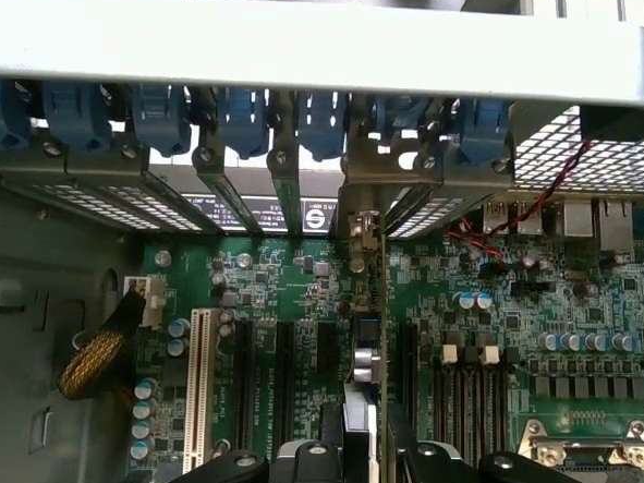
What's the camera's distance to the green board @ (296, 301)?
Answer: 22.2 cm
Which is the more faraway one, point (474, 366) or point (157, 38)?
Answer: point (474, 366)
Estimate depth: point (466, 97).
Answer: 7.9 cm
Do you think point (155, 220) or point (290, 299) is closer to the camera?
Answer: point (155, 220)
